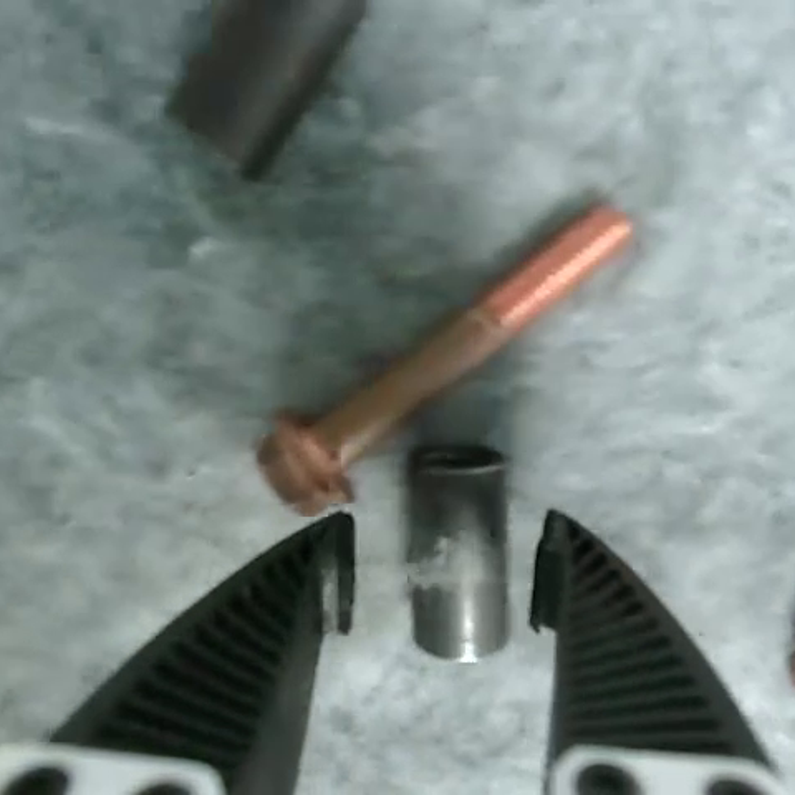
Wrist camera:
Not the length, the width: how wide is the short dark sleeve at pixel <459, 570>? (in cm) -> Looks like 1.7 cm.
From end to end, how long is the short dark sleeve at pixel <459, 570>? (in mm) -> 37 mm or so.
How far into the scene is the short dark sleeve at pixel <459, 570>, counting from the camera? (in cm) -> About 12.5 cm.
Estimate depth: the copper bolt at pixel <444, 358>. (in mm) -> The depth is 123 mm.
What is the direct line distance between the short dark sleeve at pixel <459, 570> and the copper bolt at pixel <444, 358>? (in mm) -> Best guess: 36 mm.
